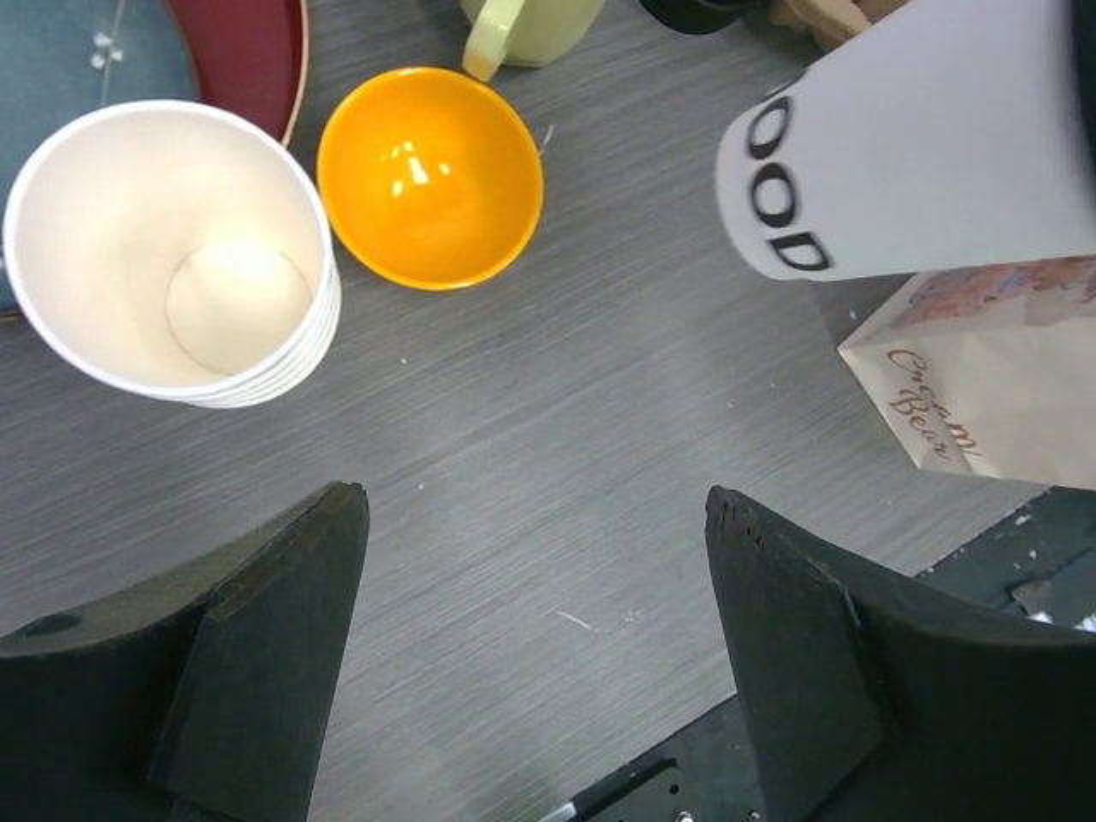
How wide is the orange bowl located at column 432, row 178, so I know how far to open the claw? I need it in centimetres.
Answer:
11.1 centimetres
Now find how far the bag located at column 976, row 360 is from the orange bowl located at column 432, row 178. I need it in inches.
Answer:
12.4 inches
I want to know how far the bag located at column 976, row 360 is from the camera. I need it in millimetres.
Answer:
366 millimetres
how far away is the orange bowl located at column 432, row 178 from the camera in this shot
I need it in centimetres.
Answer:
36.9 centimetres
